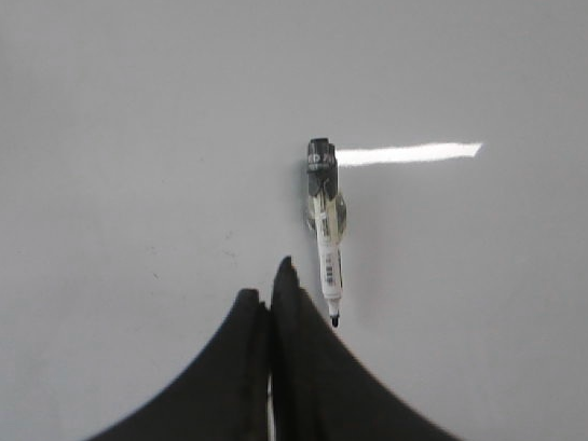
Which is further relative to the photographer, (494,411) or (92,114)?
(494,411)

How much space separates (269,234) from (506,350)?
0.20 m

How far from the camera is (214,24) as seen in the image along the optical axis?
0.38 m

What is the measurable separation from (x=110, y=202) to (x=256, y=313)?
31.0 cm

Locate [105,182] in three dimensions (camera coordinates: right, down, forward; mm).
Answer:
(-140, -28, 387)

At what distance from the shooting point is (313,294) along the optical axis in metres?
0.40

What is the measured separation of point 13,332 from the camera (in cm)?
39.4

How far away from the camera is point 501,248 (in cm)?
40.2

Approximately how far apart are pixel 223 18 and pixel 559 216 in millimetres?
286

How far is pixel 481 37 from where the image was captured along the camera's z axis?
1.277ft

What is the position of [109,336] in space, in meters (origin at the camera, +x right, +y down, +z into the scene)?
(-0.139, 0.087, 0.397)

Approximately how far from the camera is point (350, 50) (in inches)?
15.21

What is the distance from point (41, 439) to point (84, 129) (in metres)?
0.24

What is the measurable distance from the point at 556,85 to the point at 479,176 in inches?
3.36

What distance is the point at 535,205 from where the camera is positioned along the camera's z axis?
0.40 m

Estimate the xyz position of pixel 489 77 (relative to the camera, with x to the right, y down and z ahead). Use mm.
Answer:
(142, -105, 392)

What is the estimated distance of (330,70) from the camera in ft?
1.27

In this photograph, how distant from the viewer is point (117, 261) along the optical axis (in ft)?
1.29

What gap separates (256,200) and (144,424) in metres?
0.33

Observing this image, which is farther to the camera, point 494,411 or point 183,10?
point 494,411
